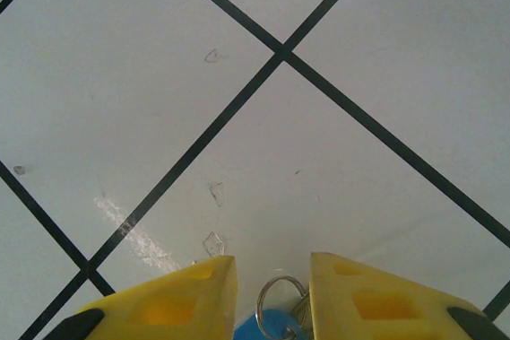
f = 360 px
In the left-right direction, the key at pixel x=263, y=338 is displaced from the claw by 0.1 inches to the left.
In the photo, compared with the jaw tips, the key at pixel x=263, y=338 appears lower.
